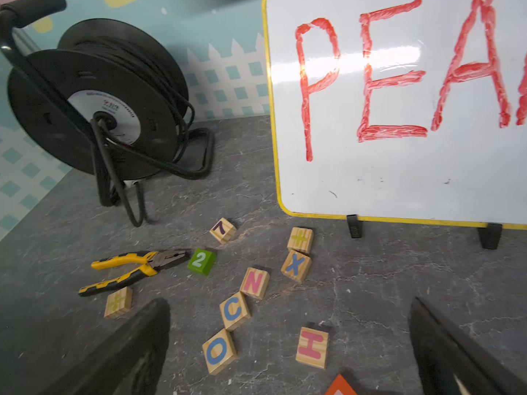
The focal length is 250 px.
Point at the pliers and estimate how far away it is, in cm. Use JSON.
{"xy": [155, 261], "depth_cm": 38.1}
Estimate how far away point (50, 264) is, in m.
0.456
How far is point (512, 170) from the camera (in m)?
0.267
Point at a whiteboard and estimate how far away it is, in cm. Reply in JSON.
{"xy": [488, 168], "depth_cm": 27.4}
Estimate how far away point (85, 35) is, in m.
0.408
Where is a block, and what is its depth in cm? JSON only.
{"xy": [310, 355], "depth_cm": 25.5}
